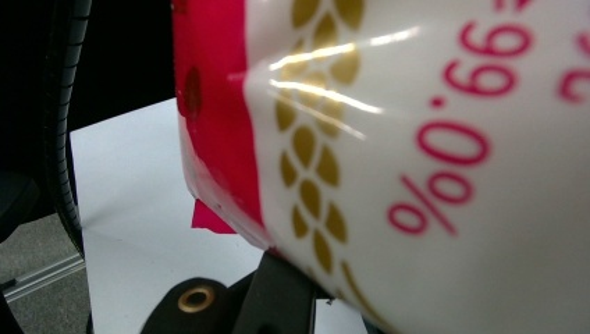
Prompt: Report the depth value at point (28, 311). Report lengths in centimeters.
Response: The camera is separated from point (28, 311) by 92.7 cm.

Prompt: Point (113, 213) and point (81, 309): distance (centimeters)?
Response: The estimated distance from point (81, 309) to point (113, 213) is 92.0 cm.

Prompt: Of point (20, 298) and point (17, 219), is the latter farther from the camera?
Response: no

